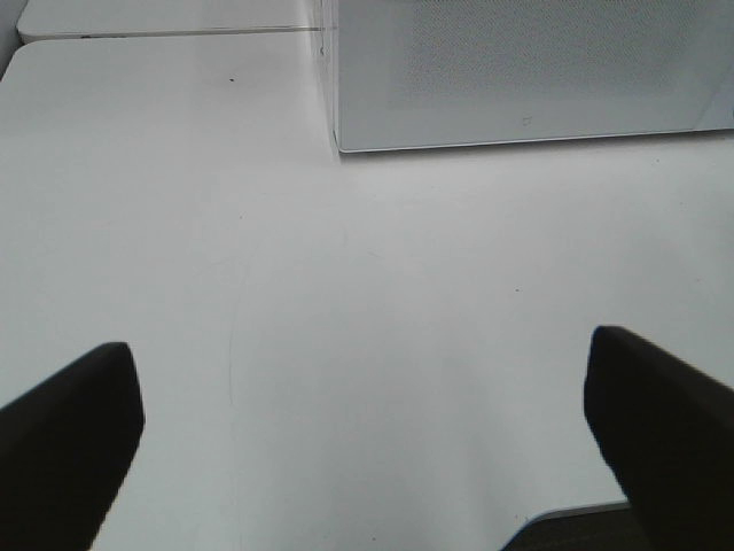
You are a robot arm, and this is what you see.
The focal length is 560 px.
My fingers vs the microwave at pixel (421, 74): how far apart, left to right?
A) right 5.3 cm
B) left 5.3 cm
A
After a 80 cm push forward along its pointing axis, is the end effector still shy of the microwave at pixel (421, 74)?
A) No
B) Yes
A
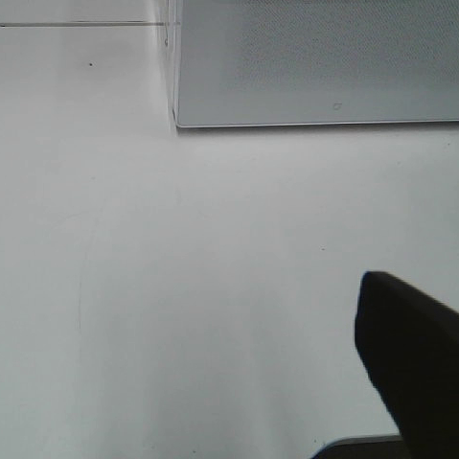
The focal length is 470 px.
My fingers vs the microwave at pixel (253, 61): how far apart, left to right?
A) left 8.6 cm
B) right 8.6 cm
B
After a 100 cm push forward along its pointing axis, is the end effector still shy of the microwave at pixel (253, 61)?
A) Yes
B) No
B
